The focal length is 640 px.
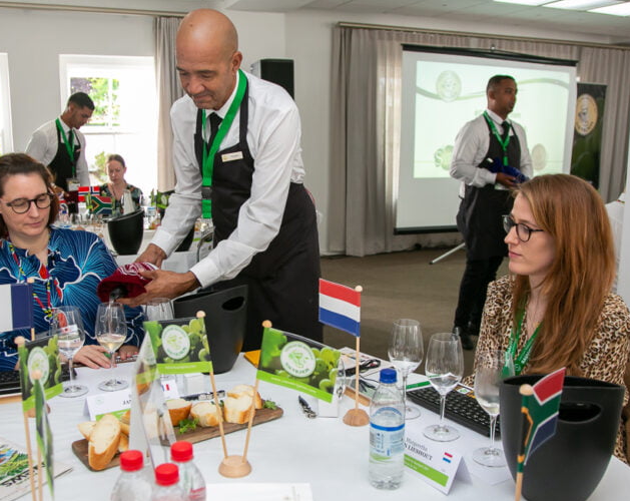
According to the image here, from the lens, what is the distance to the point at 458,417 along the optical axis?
137 cm

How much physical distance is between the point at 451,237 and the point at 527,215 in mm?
6778

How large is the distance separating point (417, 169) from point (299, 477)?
7.00m

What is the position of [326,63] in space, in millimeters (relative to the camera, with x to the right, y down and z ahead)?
(126, -2131, 7300)

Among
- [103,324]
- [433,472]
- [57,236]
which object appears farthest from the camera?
[57,236]

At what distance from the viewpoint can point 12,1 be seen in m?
6.28

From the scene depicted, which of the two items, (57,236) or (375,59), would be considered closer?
(57,236)

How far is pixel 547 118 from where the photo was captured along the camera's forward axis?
27.4 ft

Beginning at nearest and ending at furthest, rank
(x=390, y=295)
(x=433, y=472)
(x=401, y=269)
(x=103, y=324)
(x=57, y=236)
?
(x=433, y=472)
(x=103, y=324)
(x=57, y=236)
(x=390, y=295)
(x=401, y=269)

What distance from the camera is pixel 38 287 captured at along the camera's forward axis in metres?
1.98

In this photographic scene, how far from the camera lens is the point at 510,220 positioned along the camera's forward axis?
168 centimetres

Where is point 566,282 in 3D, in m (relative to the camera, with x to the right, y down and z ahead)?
(0.60, 0.08, 1.53)

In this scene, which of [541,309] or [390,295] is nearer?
[541,309]

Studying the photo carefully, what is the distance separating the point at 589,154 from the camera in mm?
9069

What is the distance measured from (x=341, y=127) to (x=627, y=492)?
21.4 feet

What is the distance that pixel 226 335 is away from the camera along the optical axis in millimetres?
1622

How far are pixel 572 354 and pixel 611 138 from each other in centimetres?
871

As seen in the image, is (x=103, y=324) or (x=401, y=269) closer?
(x=103, y=324)

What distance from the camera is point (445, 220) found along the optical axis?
8.17 meters

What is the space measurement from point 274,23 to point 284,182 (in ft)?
17.4

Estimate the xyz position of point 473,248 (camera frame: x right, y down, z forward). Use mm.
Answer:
(1079, -10, 4352)

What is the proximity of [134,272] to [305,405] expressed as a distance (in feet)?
2.28

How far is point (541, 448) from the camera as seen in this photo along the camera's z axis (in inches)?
39.8
